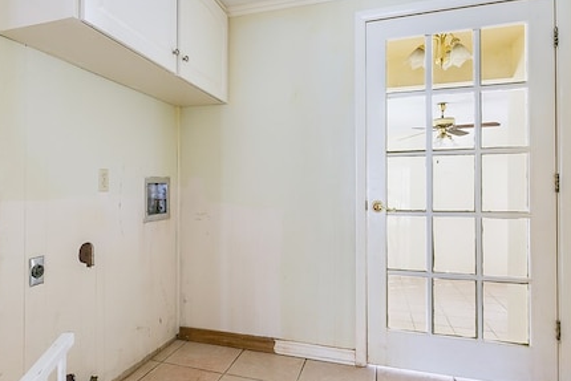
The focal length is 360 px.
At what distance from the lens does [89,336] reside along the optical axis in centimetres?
167

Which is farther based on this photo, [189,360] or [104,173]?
[189,360]

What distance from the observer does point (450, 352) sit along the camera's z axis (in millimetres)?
2124

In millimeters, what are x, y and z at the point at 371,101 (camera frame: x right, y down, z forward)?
(484, -523, 2187)

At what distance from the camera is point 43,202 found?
4.62 feet

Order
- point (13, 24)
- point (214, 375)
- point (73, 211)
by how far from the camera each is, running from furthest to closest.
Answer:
point (214, 375) → point (73, 211) → point (13, 24)

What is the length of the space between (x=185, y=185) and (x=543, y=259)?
6.86ft

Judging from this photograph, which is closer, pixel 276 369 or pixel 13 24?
pixel 13 24

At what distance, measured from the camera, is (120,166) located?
6.10 feet

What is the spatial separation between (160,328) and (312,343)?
967 millimetres

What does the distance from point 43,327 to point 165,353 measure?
0.95 meters

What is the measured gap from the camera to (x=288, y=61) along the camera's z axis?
2.29m

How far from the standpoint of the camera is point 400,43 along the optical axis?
2.19m

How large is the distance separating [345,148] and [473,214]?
2.54 feet

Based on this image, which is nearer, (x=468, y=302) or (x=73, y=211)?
(x=73, y=211)

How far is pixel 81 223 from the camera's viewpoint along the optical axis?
1.61 m

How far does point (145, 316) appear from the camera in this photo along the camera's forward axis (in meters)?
2.09

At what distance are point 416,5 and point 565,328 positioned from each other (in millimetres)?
1861

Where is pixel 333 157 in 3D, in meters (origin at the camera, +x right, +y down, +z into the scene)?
(0.28, -0.20, 2.24)

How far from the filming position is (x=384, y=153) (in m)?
2.18

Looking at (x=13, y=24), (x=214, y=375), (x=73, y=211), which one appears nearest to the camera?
(x=13, y=24)

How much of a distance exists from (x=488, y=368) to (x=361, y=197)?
1109mm

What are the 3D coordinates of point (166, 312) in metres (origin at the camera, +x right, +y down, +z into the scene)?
(-0.80, 0.81, 2.31)
